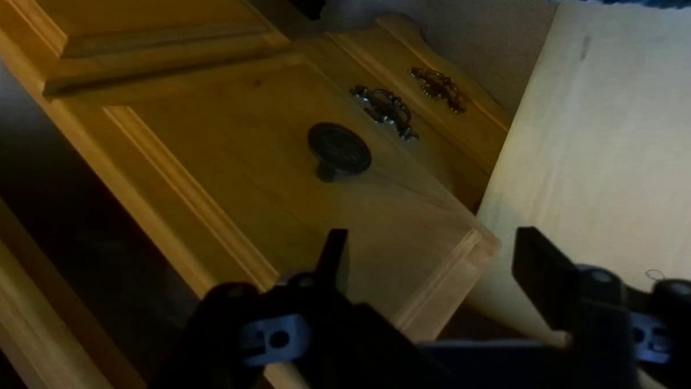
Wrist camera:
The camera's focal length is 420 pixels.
From the look of it, pixel 457,19 is 73.2 cm from the camera.
The range from the camera to pixel 562,262 is 13.1 cm.
The estimated depth of the pulled-out wooden drawer near 271,168 from the camera is 20.7 cm.
